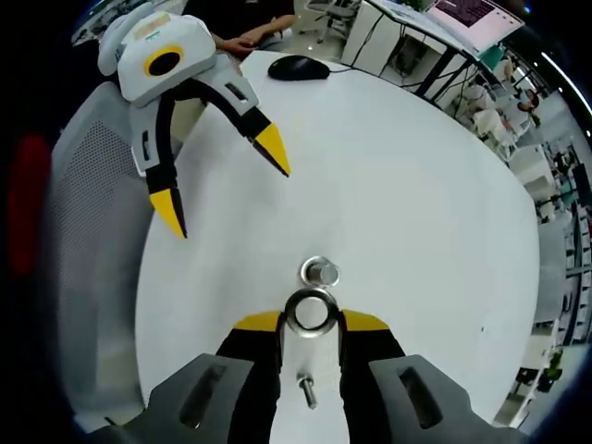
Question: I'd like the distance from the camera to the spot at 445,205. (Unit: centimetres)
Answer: 26.1 cm.

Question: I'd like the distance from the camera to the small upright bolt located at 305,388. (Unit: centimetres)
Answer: 15.7 cm.

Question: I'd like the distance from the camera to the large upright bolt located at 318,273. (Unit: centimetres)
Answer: 15.6 cm.

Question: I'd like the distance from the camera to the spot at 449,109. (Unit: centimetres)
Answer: 135.4 cm.

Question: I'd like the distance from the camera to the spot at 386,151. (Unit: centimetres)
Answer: 26.4 cm.

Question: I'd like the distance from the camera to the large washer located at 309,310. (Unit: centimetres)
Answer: 20.4 cm.

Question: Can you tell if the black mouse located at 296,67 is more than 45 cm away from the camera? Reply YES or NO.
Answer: NO.

